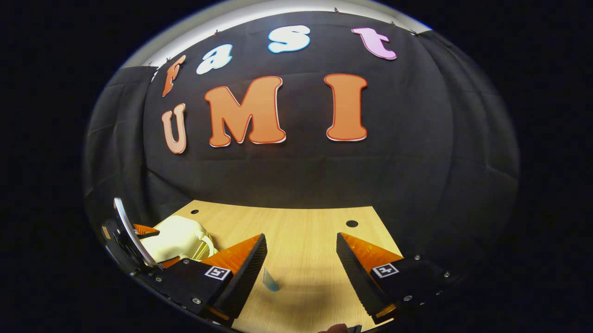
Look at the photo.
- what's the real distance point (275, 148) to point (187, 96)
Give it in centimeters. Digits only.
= 58
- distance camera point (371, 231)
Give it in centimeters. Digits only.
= 47
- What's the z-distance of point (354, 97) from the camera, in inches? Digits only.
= 18
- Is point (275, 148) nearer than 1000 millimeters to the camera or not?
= yes
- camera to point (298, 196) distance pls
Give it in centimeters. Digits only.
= 67
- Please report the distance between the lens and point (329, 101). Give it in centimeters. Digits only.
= 48
